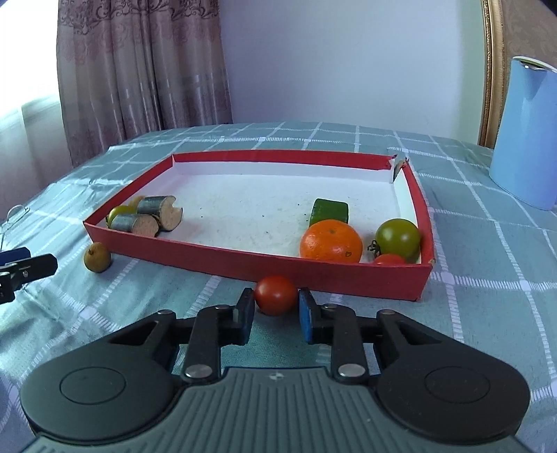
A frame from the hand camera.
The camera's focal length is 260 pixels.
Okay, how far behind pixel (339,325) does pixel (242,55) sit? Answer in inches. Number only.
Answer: 39.6
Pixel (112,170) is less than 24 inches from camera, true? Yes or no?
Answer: yes
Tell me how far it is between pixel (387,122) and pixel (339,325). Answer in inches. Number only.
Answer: 42.3
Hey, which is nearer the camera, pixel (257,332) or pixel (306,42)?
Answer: pixel (257,332)
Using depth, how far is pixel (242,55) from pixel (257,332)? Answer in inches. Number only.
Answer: 52.8
